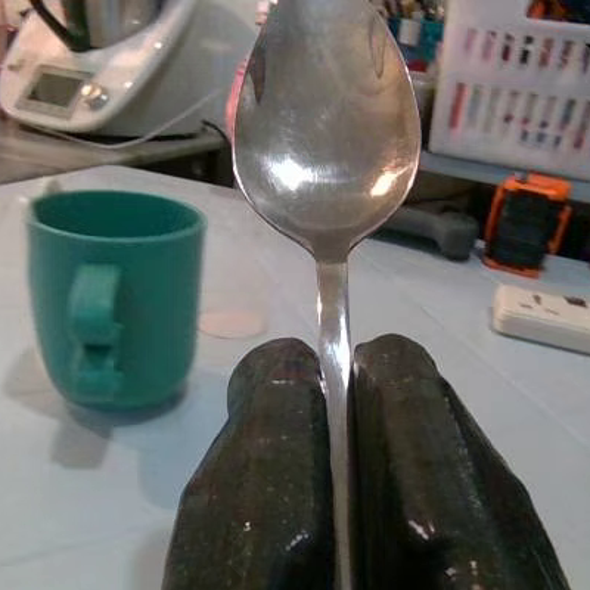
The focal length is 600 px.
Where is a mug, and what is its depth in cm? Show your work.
Position in the image: (114, 257)
Opposite edges: (31, 299), (198, 299)
Span in the image = 198 - 31 = 167 px
Real span ~ 7.0 cm
Distance from the camera = focal length * real span / span in the image = 600 * 7.0 / 167 = 25.1 cm
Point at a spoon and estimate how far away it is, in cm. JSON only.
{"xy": [326, 129], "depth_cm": 12.0}
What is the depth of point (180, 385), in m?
0.289
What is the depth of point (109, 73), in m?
0.881
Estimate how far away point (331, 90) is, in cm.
12.1
